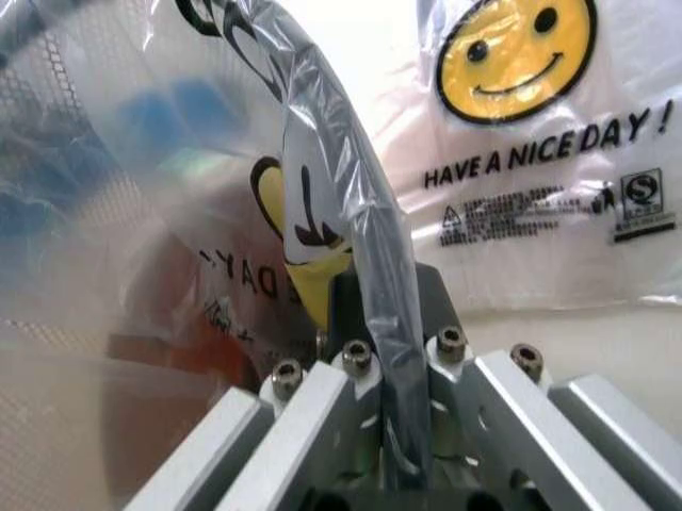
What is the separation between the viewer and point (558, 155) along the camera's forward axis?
11.62 inches

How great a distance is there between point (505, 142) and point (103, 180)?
0.31 m

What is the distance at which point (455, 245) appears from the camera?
14.80 inches

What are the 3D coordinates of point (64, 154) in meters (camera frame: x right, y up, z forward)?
(-0.129, 0.037, 0.160)

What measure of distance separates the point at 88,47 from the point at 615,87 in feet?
1.11

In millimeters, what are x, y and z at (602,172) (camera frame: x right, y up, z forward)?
(215, 52, 277)

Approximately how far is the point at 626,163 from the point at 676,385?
155 mm

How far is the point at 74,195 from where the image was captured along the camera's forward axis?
169mm

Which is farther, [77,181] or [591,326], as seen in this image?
[591,326]

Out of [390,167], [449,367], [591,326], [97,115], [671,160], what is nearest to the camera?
[449,367]

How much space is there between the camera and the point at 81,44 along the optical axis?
0.14 meters

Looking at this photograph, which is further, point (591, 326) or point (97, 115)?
point (591, 326)

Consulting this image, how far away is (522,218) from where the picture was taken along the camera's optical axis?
328 millimetres

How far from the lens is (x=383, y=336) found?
92 mm

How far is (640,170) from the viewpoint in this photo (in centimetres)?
26.2

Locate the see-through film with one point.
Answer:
(368, 265)

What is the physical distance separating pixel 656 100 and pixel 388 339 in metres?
0.29

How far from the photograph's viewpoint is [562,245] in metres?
0.31
